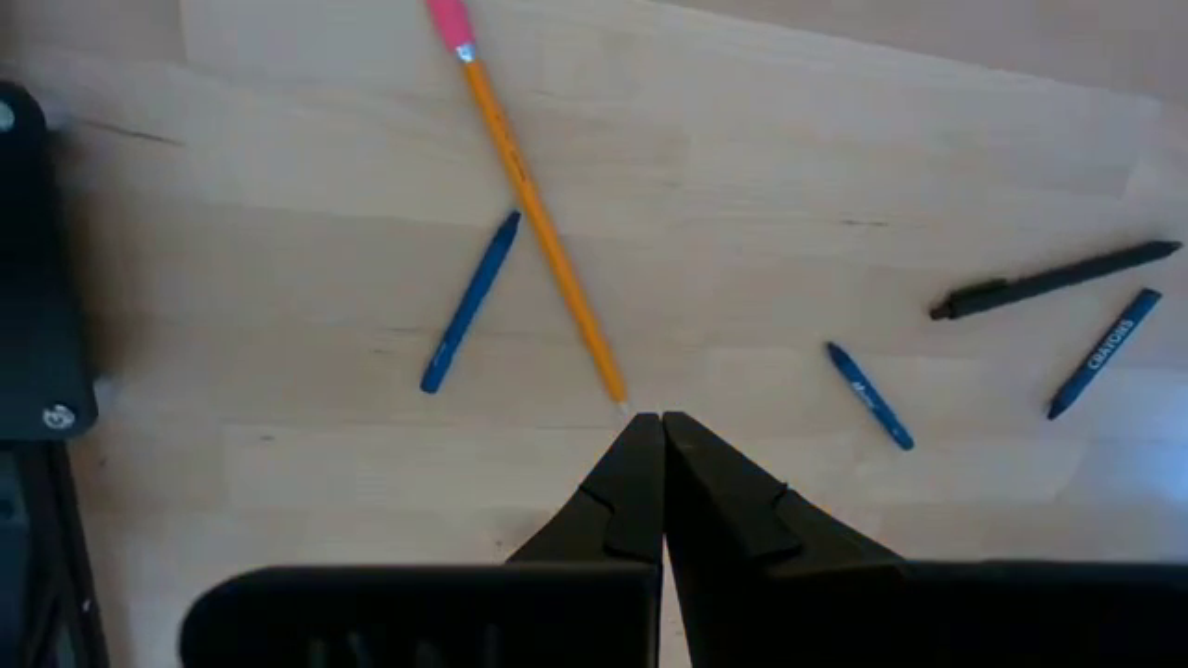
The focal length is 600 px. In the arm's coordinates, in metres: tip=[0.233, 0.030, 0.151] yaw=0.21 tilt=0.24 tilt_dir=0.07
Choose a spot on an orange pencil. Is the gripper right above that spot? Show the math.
Orange pencil: at (541, 214)
Where the gripper would land: (533, 246)
Offset right in the image ~ 0.003 m
Offset up in the image ~ 0.015 m
Image right, in the arm's axes = (cos(yaw), sin(yaw)) = (cos(0.21), sin(0.21)) = (0.978, 0.208)
Image up, in the arm's axes = (-sin(yaw), cos(yaw)) = (-0.208, 0.978)
Move = offset right * image right + offset up * image up = 0.003 * (0.978, 0.208) + 0.015 * (-0.208, 0.978) = (0.000, 0.015) m
Goal = tip + move = (0.233, 0.030) + (0.000, 0.015) = (0.233, 0.045) m
Distance to move = sqrt(0.000**2 + 0.015**2) = 0.015 m
Lined up (within 0.02 m)? 0.015 < 0.02, so yes
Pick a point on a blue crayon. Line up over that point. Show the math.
Blue crayon: at (468, 301)
Where the gripper would land: (533, 246)
Offset right in the image ~ -0.029 m
Offset up in the image ~ -0.021 m
Image right, in the arm's axes = (cos(yaw), sin(yaw)) = (cos(0.21), sin(0.21)) = (0.978, 0.208)
Image up, in the arm's axes = (-sin(yaw), cos(yaw)) = (-0.208, 0.978)
Move = offset right * image right + offset up * image up = -0.029 * (0.978, 0.208) + (-0.021) * (-0.208, 0.978) = (-0.024, -0.027) m
Goal = tip + move = (0.233, 0.030) + (-0.024, -0.027) = (0.209, 0.003) m
Distance to move = sqrt((-0.024)**2 + (-0.027)**2) = 0.036 m
Lined up to begin with (within 0.02 m)? 0.036 >= 0.02, so no
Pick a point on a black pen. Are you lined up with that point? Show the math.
Black pen: at (1057, 279)
Where the gripper would land: (533, 246)
Offset right in the image ~ 0.275 m
Offset up in the image ~ -0.031 m
Image right, in the arm's axes = (cos(yaw), sin(yaw)) = (cos(0.21), sin(0.21)) = (0.978, 0.208)
Image up, in the arm's axes = (-sin(yaw), cos(yaw)) = (-0.208, 0.978)
Move = offset right * image right + offset up * image up = 0.275 * (0.978, 0.208) + (-0.031) * (-0.208, 0.978) = (0.275, 0.027) m
Goal = tip + move = (0.233, 0.030) + (0.275, 0.027) = (0.508, 0.057) m
Distance to move = sqrt(0.275**2 + 0.027**2) = 0.276 m
Lined up (within 0.02 m)? 0.276 >= 0.02, so no
